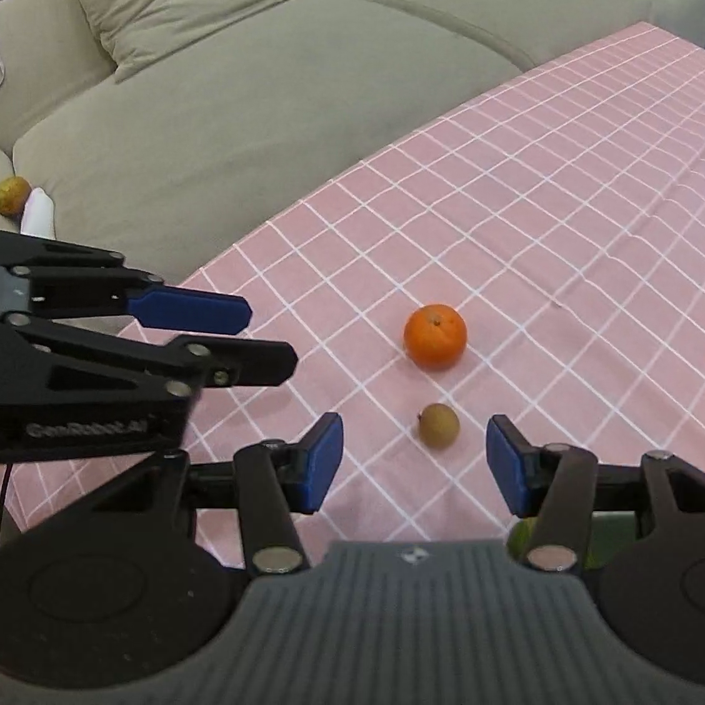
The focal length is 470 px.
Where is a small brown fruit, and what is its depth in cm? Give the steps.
Location: (439, 425)
Edges: (425, 445), (450, 407)
Size in pixels = √((450 − 425)² + (445 − 407)²) = 45 px
True size ≈ 2.9 cm
Depth = focal length × true size / size in pixels = 470 × 2.9 / 45 = 30.3 cm
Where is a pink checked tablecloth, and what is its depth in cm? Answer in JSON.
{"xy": [642, 217], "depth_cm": 40.8}
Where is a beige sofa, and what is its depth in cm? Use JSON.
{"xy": [272, 42], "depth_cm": 62.7}
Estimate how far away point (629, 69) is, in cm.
58.0
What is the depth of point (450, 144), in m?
0.471
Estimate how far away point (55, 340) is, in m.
0.108
